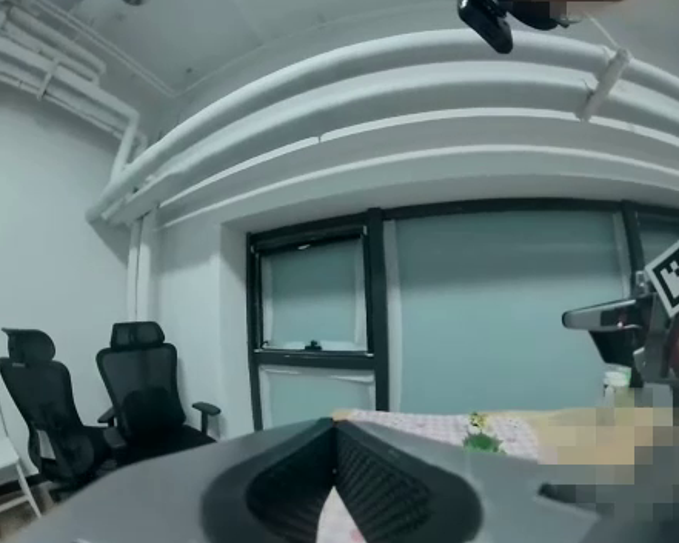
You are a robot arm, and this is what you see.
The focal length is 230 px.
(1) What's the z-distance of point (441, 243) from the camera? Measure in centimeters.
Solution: Maybe 133.3 centimeters.
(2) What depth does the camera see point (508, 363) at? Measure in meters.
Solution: Estimated at 1.093 meters.
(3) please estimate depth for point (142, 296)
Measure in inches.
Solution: I'd say 53.9 inches.
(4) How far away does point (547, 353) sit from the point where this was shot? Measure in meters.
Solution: Point (547, 353) sits about 1.027 meters away.
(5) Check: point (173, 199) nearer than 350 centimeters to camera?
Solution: yes
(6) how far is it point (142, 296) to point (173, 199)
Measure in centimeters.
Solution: 73.3 centimeters
